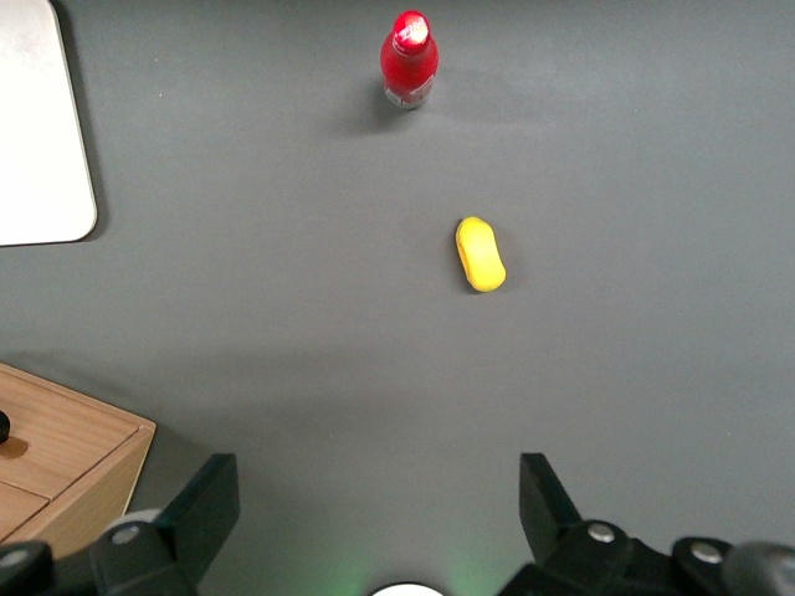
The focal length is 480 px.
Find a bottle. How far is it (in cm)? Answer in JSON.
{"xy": [410, 52], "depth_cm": 36.3}
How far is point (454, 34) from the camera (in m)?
0.513
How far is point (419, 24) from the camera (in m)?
0.347
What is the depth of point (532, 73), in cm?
52.3
